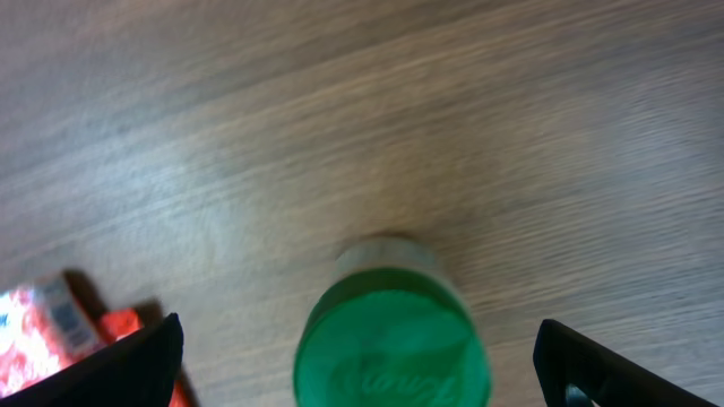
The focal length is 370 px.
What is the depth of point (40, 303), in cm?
19.6
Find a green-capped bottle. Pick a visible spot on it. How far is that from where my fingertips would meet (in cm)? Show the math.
Where the fingertips would meet: at (357, 337), depth ≈ 9.5 cm
Green-capped bottle: at (390, 352), depth ≈ 11.4 cm
Forward = object depth − fingertip depth = 11.4 − 9.5 = 1.9 cm
Right of the fingertips ≈ 1.0 cm
Down from the fingertips ≈ 1.2 cm
Total distance = √(forward² + right² + down²) = √(1.9² + 1.0² + 1.2²) = 2.5 cm
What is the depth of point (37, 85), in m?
0.21
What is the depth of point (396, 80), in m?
0.19
